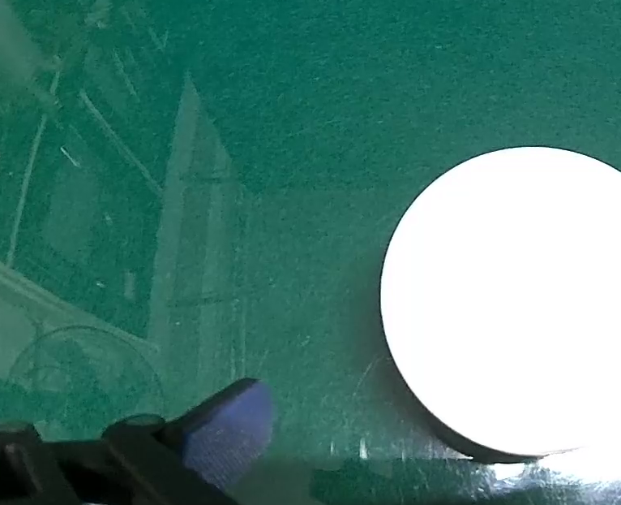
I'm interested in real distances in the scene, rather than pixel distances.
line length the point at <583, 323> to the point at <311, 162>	6.0 inches
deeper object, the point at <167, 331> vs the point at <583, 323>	the point at <167, 331>
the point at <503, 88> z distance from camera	11.0 inches
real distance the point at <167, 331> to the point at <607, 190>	7.7 inches
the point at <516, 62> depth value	11.2 inches
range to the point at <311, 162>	11.2 inches
